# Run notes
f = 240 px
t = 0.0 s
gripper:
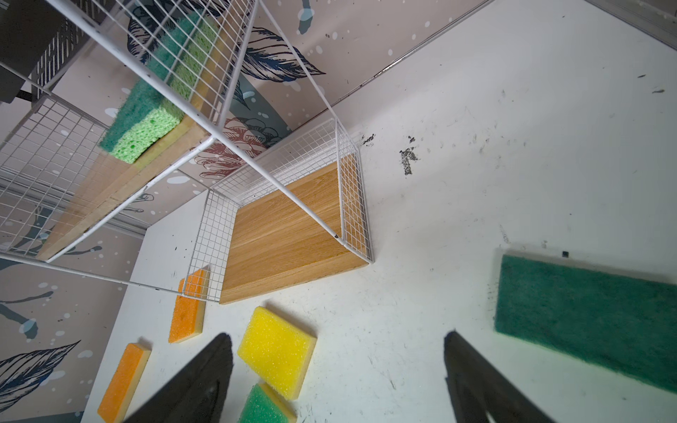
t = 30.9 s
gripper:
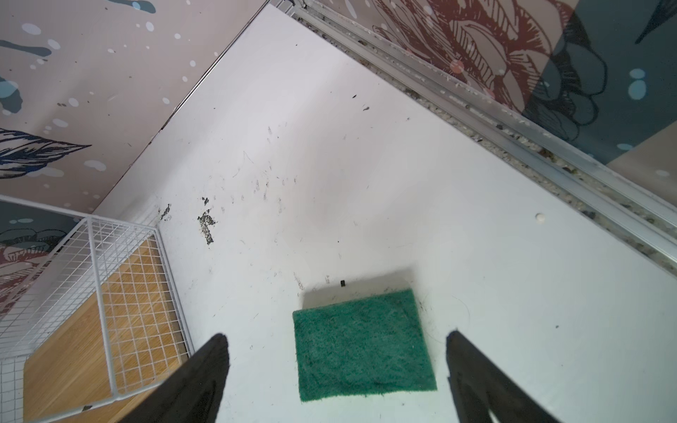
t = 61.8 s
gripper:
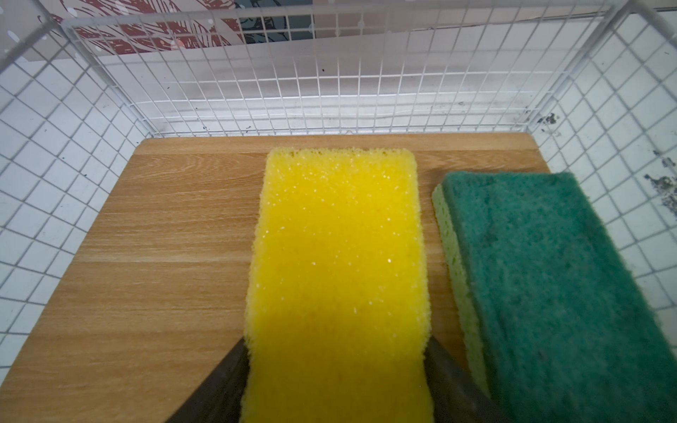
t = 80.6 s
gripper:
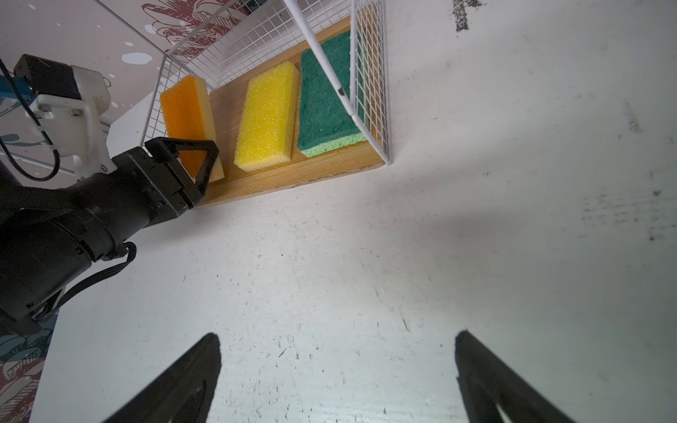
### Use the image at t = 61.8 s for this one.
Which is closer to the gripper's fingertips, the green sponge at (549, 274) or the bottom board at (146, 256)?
The green sponge.

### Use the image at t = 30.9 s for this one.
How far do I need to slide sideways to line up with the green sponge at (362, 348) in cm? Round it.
Right by 2 cm.

